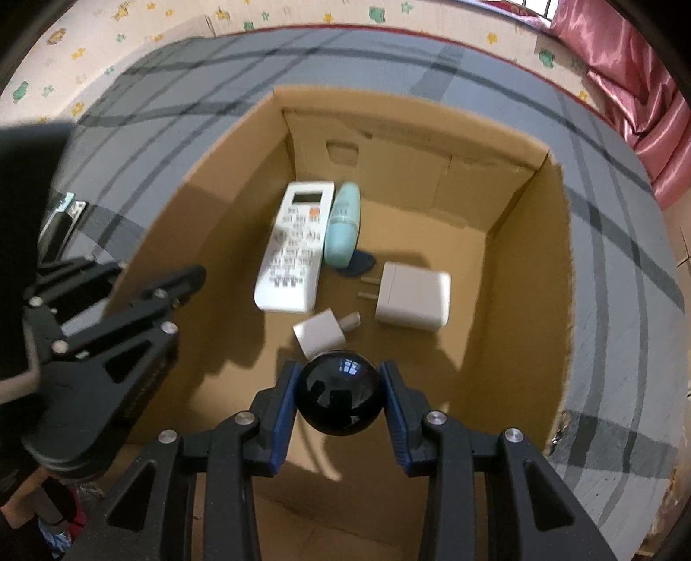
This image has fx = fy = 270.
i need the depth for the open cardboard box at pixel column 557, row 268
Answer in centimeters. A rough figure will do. 10
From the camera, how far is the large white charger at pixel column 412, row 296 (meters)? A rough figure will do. 0.18
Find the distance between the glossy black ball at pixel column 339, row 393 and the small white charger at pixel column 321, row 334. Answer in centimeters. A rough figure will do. 8
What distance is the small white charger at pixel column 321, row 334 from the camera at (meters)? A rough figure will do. 0.17
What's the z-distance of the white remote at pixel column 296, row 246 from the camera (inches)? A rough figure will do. 8
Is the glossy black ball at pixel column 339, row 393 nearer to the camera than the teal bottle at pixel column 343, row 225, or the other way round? glossy black ball
